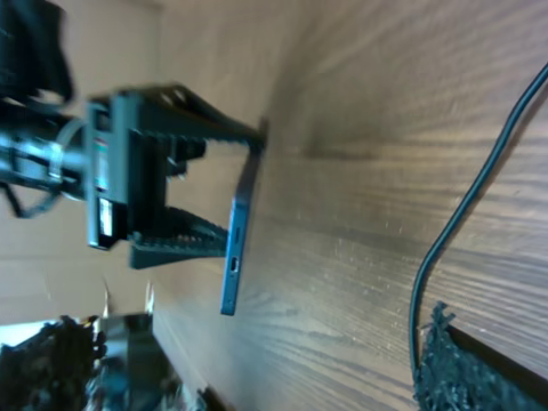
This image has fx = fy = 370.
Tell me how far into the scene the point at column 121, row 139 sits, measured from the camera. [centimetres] About 20.6cm.
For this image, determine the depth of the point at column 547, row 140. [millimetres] About 189mm from the camera.
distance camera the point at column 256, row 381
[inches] Close to 17.8in.
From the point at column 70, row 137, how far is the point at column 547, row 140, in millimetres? Straight line: 267mm.
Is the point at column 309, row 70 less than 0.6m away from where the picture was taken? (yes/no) yes
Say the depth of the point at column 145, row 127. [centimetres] Approximately 20.4cm.
